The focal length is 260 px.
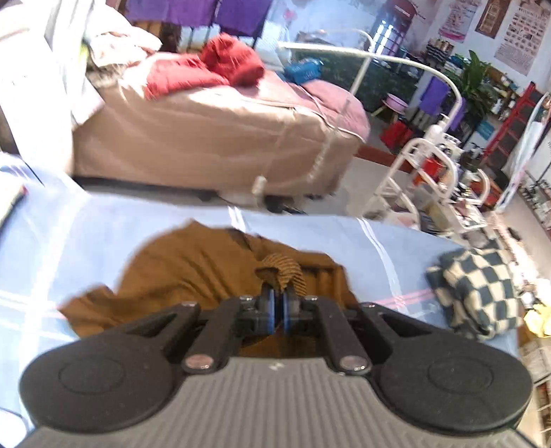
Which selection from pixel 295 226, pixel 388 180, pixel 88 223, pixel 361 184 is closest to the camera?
pixel 88 223

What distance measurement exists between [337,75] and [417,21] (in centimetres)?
175.3

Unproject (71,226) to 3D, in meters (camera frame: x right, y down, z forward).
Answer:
(-0.352, 0.005, 0.345)

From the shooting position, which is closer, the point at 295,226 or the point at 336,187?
the point at 295,226

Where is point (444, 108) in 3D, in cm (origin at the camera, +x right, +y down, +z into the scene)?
(185.1, -126.2, 218.6)

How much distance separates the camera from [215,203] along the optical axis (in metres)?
1.393

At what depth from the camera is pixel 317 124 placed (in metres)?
1.056

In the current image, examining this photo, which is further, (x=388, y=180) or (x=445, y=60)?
(x=445, y=60)

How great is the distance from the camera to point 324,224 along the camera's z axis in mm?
568

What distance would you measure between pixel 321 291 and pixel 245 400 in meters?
0.394

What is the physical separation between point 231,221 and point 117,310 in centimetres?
26.2

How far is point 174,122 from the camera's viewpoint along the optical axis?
938mm

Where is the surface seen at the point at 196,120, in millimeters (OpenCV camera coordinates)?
(-318, -417, 954)

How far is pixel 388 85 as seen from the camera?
3.128m

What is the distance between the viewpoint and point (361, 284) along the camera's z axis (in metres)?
0.479

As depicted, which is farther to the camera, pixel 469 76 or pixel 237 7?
pixel 469 76

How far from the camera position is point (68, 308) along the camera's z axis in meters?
0.251

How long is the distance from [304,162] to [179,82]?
2.210 feet

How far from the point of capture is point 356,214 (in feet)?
5.830

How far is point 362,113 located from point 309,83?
0.375 meters

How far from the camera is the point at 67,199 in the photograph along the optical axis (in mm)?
374

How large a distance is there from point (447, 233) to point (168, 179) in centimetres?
142.4

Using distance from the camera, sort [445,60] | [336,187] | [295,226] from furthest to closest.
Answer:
[445,60], [336,187], [295,226]
